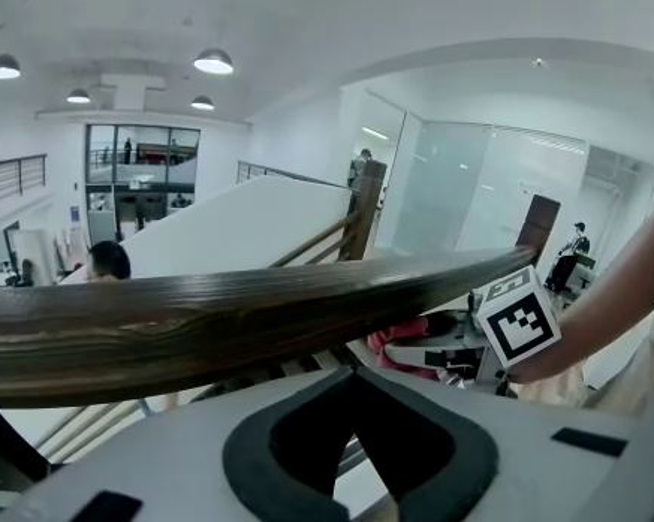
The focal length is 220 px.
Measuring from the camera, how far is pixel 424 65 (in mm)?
1415

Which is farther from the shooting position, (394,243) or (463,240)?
(394,243)

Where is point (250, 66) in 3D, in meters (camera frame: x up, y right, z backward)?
(4.334, -1.822, -4.081)

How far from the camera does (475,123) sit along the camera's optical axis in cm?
262.4

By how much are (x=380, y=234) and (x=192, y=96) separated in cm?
607.6

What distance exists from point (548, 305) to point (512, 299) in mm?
39

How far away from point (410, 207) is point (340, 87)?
89.88 inches

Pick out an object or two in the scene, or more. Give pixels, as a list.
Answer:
- rail (141, 326)

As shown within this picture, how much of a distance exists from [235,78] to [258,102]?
150.1 centimetres

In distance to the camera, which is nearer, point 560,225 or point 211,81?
point 560,225

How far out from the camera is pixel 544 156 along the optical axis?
6.367 ft

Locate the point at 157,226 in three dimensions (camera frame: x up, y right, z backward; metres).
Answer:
(0.227, -1.145, -1.361)

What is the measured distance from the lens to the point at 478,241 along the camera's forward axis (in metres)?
2.829

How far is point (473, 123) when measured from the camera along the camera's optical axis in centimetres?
264.9

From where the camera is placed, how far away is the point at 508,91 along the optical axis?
82.64 inches

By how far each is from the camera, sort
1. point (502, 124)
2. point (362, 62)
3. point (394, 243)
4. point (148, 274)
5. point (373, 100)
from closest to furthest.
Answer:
1. point (148, 274)
2. point (362, 62)
3. point (502, 124)
4. point (373, 100)
5. point (394, 243)

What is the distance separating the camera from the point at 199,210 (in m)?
1.467

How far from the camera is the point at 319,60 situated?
2.355 m
